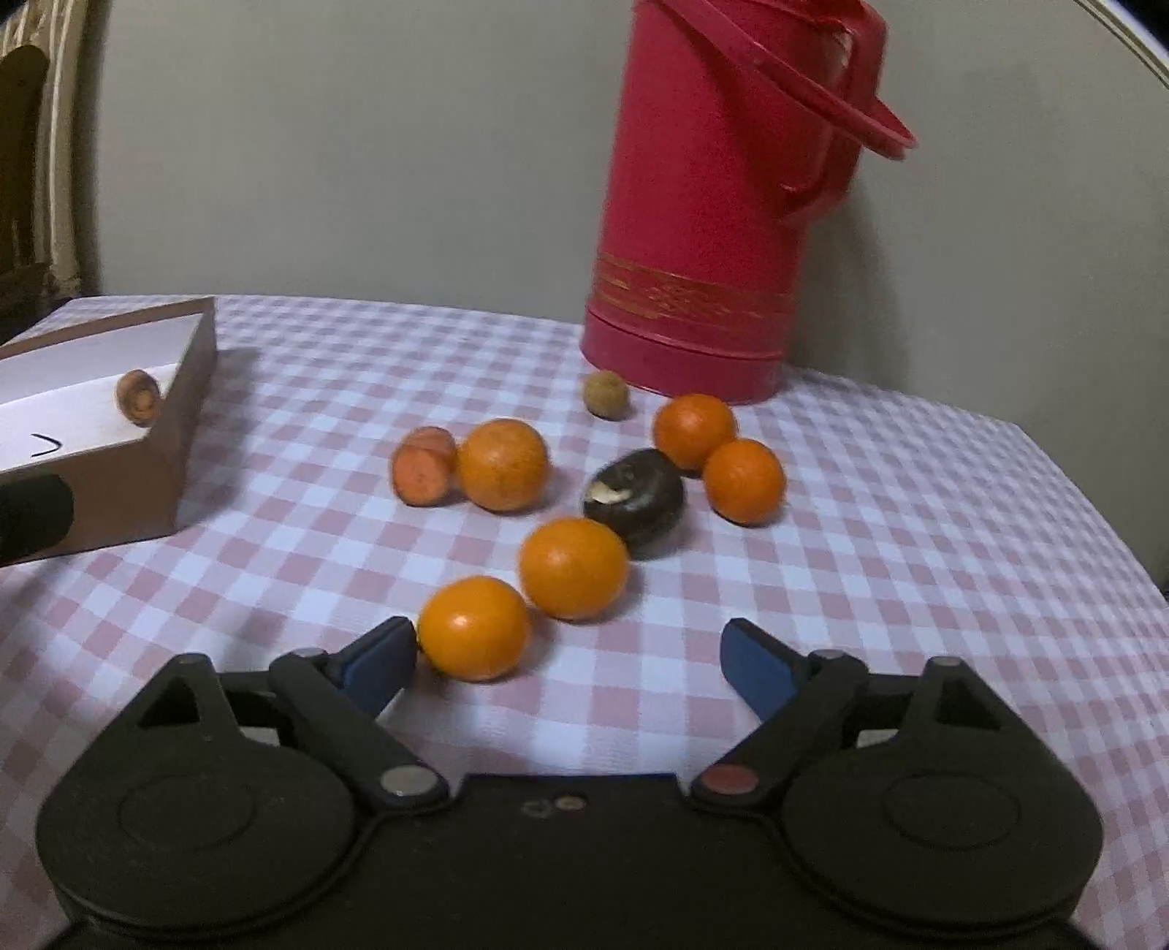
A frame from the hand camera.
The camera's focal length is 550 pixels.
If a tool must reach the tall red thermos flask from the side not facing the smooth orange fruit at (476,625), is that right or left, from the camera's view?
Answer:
right
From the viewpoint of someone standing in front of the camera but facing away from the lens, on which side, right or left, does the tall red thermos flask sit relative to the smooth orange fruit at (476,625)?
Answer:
right
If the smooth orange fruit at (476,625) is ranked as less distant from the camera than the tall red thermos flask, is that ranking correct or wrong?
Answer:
correct
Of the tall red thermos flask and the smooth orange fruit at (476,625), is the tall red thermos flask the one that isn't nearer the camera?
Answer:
yes
